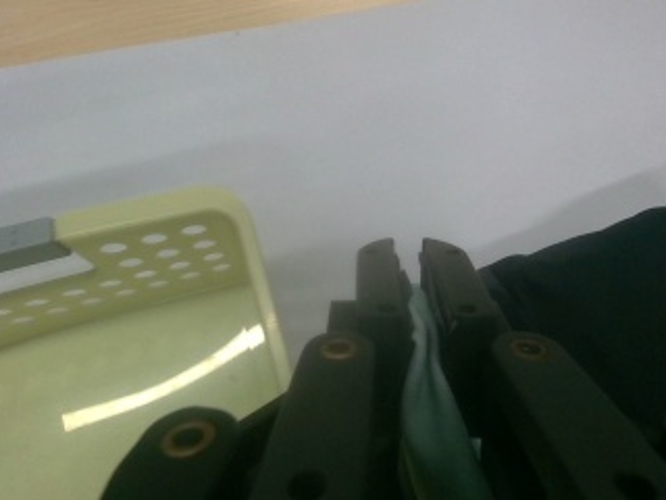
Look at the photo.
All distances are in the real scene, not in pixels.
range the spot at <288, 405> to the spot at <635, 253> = 8.2 inches.
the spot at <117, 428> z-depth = 8.7 inches.
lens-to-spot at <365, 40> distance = 11.4 inches.
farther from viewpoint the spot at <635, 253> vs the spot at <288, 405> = The spot at <635, 253>.
